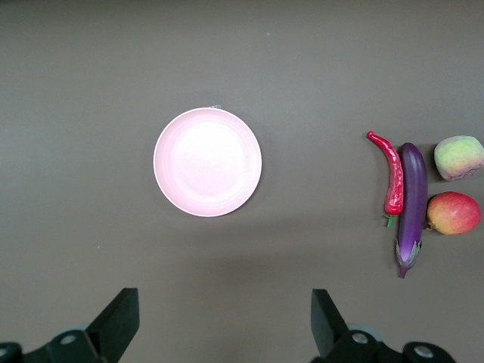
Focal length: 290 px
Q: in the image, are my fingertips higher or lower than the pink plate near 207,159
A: lower
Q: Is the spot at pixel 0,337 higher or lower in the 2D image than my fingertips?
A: lower
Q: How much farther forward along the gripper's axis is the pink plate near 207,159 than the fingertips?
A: about 15.4 inches
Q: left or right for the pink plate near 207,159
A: left
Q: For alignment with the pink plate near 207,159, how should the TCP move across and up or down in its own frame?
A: left by 2.3 inches / up by 3.0 inches
